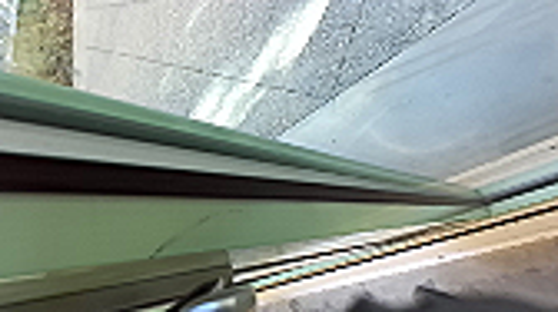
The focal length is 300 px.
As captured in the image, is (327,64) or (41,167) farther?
(327,64)

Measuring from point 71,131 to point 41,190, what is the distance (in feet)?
0.108

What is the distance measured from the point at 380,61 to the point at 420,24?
16.0cm

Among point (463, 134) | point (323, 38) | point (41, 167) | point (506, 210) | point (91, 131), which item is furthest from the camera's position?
point (323, 38)

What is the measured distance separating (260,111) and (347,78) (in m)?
0.413

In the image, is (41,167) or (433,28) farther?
(433,28)

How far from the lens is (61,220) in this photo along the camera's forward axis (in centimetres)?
14.5

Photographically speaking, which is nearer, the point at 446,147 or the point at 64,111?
the point at 64,111

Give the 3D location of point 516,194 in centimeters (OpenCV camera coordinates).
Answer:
(48.5, 7.9, 61.1)

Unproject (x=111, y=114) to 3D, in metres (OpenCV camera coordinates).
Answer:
(-0.090, -0.022, 0.161)

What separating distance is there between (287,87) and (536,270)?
975mm

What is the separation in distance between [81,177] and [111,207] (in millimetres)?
23

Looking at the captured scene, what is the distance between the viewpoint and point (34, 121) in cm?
14.2

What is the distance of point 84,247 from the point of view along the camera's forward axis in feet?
0.542

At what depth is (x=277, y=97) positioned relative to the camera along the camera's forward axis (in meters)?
1.293

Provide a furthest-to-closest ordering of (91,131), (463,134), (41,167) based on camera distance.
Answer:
1. (463,134)
2. (91,131)
3. (41,167)

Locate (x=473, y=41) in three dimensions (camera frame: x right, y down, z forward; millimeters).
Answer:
(570, -335, 876)

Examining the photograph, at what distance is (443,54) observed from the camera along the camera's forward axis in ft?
3.030

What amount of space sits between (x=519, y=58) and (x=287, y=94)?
766 millimetres

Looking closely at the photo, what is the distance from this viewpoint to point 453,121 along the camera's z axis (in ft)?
2.979

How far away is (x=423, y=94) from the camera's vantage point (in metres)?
0.963

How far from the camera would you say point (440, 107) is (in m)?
0.929

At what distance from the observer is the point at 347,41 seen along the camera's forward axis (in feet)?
3.582
